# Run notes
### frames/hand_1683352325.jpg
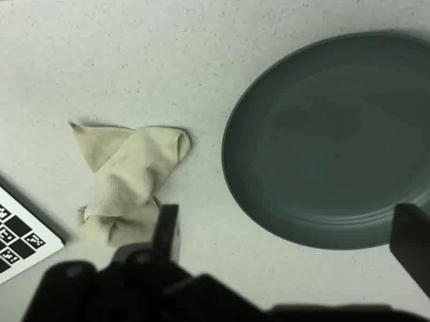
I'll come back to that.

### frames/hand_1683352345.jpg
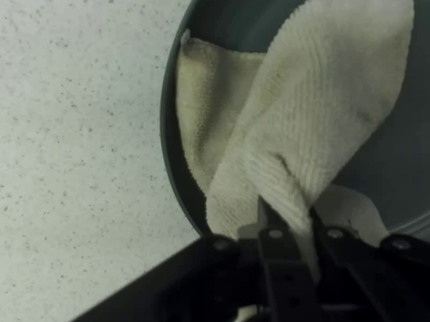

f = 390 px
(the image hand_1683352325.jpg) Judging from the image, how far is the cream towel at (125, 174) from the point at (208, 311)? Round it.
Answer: 14 inches
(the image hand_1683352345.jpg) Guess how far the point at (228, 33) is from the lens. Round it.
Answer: 9 inches
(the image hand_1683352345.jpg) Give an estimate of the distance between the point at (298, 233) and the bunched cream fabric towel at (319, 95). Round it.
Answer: 2 inches
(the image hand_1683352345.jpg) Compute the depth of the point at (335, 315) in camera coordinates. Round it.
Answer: 4 inches
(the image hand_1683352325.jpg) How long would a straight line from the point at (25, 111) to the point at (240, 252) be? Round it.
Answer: 13 inches
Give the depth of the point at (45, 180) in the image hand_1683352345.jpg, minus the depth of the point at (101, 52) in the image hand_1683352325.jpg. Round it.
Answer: -6 inches
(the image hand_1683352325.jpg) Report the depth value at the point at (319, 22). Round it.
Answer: 14 inches
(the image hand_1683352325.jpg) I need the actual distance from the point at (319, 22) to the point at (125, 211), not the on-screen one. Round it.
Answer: 11 inches
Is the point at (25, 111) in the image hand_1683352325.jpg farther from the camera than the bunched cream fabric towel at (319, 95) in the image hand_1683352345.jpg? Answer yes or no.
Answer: yes
